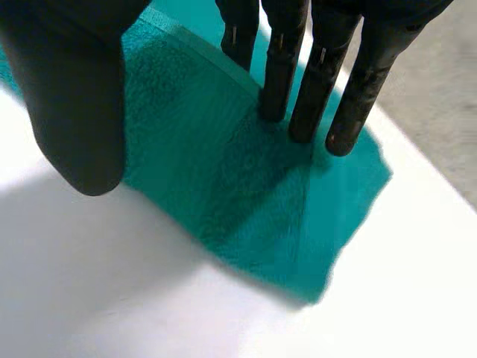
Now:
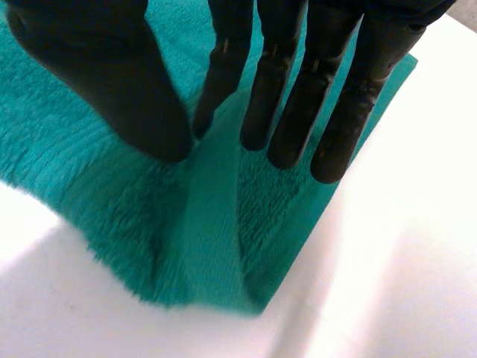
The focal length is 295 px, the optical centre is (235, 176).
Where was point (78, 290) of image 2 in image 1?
[165, 309]
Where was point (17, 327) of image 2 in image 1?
[121, 330]
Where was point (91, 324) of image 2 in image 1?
[173, 341]
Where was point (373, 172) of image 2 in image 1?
[365, 257]
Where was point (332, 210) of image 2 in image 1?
[337, 281]
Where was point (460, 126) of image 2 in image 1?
[420, 233]
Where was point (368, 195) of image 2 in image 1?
[361, 275]
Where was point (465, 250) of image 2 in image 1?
[425, 336]
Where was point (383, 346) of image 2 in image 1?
out of view
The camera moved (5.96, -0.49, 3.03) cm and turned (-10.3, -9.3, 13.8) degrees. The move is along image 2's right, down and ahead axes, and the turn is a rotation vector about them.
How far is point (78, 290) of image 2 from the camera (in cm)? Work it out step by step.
Match in image 1: (165, 309)
Lens distortion: small
With the camera's turn undone = (165, 309) rotated by (10.3, 9.3, -13.8) degrees = (241, 254)
Shift in x = 241 - 78 = 163 px
Pixels from centre = 241 - 235 = 6 px
Depth = (focal length * move right - pixels from centre * move ahead) / shift = (295 * 5.96 - 6 * 3.03) / 163 = (1758.2 - 18.18) / 163 = 1740.02 / 163 = 10.7 cm
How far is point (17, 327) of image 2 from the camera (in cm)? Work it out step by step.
Match in image 1: (121, 330)
Lens distortion: small
With the camera's turn undone = (121, 330) rotated by (10.3, 9.3, -13.8) degrees = (208, 278)
Shift in x = 208 - 17 = 191 px
Pixels from centre = 208 - 235 = -27 px
Depth = (focal length * move right - pixels from centre * move ahead) / shift = (295 * 5.96 - (-27) * 3.03) / 191 = (1758.2 - (-81.81)) / 191 = 1840.01 / 191 = 9.6 cm
